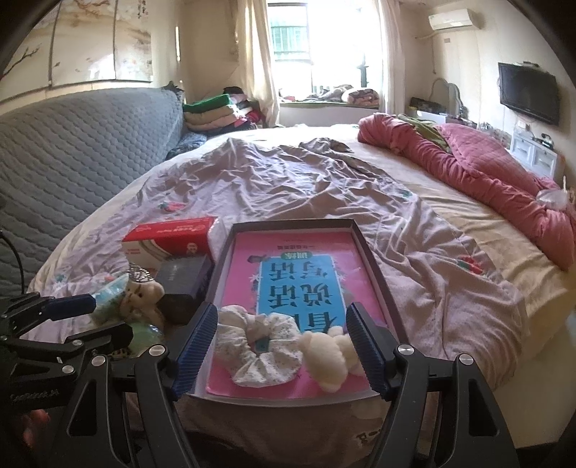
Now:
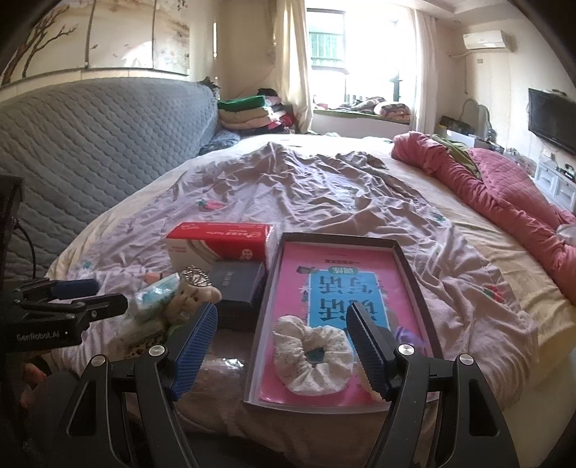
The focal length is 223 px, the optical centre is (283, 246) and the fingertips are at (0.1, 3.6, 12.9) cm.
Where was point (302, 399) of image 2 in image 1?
[249, 391]
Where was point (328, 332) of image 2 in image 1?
[272, 319]
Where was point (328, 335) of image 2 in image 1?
[272, 322]
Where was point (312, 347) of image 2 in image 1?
[257, 336]
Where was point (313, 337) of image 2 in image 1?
[256, 325]
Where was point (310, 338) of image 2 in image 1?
[253, 327]
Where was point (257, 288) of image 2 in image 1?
[202, 281]
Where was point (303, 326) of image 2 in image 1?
[246, 315]
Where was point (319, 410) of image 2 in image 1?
[270, 403]
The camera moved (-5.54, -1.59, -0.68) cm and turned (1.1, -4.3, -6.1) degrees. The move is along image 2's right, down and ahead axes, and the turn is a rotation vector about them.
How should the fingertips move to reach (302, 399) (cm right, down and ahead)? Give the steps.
In image 1: (249, 391)
Lens distortion: too large to triangulate
Depth by eye ≈ 19.5 cm
Right of the camera ≈ 2.0 cm
Down from the camera ≈ 16.1 cm
From the fingertips = (right, down, depth) - fingertips = (2.0, 16.1, 19.5) - (0.1, 3.6, 12.9) = (1.9, 12.5, 6.6) cm
Between the fingers? no
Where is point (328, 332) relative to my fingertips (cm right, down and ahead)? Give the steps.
In image 1: (272, 319)
Lens distortion: too large to triangulate
Depth by eye ≈ 24.1 cm
Right of the camera ≈ 5.2 cm
Down from the camera ≈ 10.0 cm
From the fingertips = (right, down, depth) - fingertips = (5.2, 10.0, 24.1) - (0.1, 3.6, 12.9) = (5.1, 6.4, 11.2) cm
Between the fingers? no
